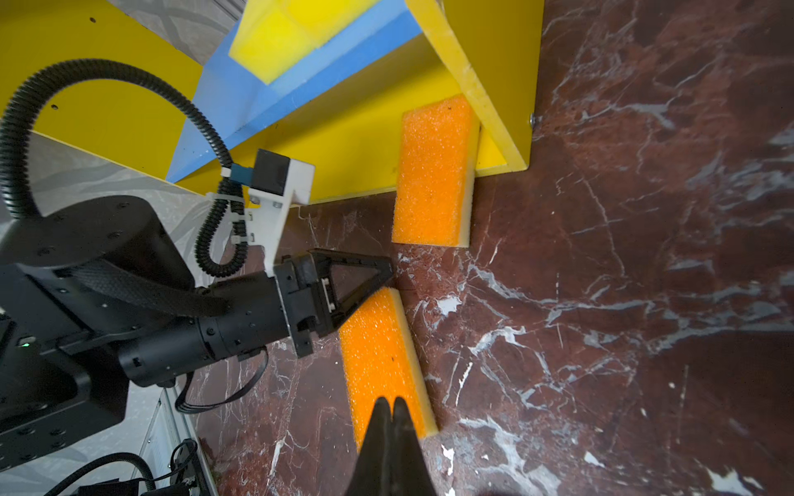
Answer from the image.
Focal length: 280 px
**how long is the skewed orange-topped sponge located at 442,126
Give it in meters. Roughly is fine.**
approx. 0.12 meters

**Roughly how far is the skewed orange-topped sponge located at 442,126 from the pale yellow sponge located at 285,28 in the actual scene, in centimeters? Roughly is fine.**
approx. 13 centimeters

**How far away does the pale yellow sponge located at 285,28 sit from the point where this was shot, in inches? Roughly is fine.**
approx. 7 inches

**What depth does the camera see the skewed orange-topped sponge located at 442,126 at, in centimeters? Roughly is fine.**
approx. 24 centimeters

